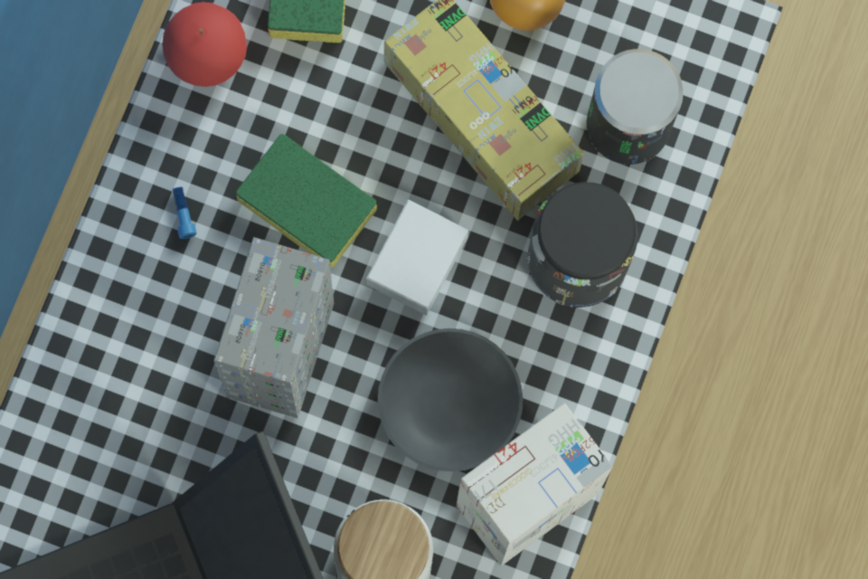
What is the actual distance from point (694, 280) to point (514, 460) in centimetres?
93.8

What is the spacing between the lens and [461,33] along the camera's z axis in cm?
234.7

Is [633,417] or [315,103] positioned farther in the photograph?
[633,417]

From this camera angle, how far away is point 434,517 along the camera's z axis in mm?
2326

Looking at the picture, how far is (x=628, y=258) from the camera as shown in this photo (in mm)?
2275

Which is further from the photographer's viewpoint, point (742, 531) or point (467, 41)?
point (742, 531)

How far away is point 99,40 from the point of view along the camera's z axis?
296.8 cm

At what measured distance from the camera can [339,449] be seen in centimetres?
233.6

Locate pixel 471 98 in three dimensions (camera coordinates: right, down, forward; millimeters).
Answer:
(32, -163, 2335)

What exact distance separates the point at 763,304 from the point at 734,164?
164mm

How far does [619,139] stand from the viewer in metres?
2.316

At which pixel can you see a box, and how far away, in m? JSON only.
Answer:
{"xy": [275, 327], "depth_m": 2.178}

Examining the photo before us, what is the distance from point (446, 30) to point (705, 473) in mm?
846

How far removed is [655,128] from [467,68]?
6.85 inches

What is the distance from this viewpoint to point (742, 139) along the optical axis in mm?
3099

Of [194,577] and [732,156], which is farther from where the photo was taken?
[732,156]

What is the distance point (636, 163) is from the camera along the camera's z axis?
238.4 centimetres

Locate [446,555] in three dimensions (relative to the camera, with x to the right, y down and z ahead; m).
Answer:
(0.010, 0.225, 2.319)
